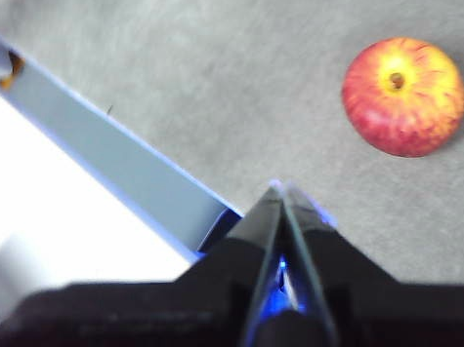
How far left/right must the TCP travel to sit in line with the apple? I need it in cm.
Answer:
7.0 cm to the right
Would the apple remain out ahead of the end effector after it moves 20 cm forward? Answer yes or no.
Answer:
No
